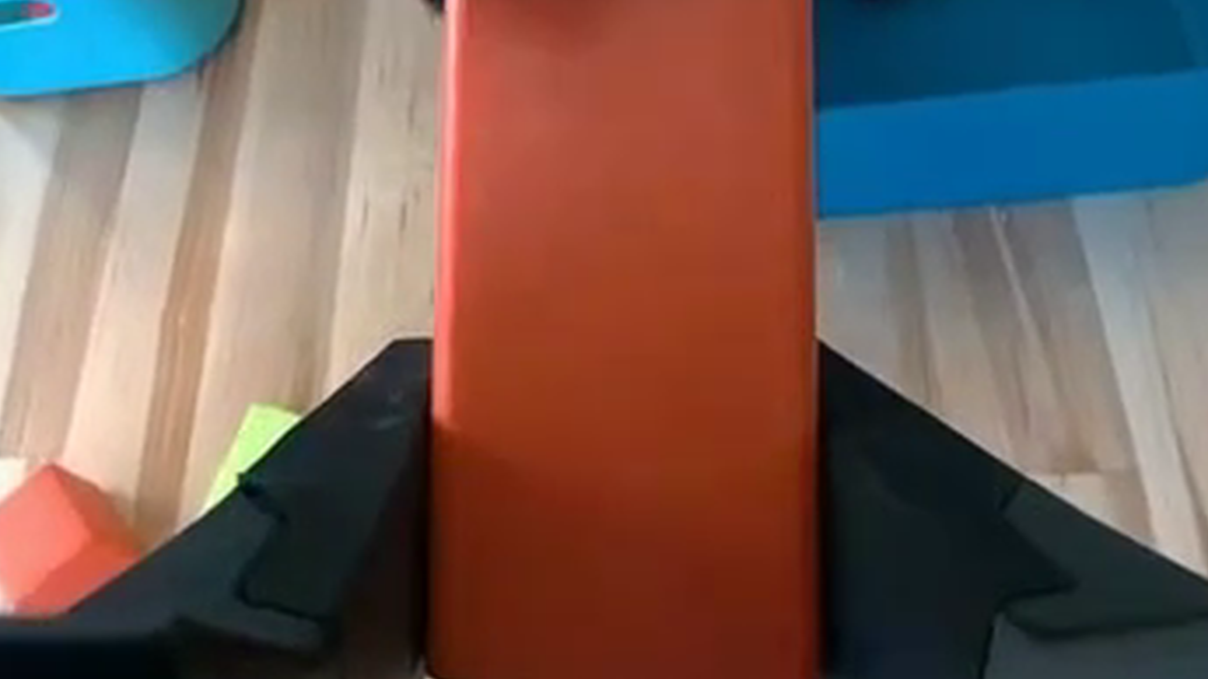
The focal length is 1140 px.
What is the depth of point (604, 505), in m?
0.085
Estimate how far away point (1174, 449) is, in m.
0.280
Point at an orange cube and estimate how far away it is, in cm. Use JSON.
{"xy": [57, 540], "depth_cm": 31.2}
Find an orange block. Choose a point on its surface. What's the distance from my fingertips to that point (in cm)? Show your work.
Where the fingertips would meet: at (602, 401), depth ≈ 11.0 cm
Orange block: at (625, 292), depth ≈ 8.8 cm
Ahead = object depth − fingertip depth = 8.8 − 11.0 = -2.2 cm
Right of the fingertips ≈ 0.0 cm
Down from the fingertips ≈ -1.2 cm
Distance = √(ahead² + right² + down²) = √((-2.2)² + 0.0² + (-1.2)²) = 2.5 cm
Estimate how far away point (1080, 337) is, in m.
0.299
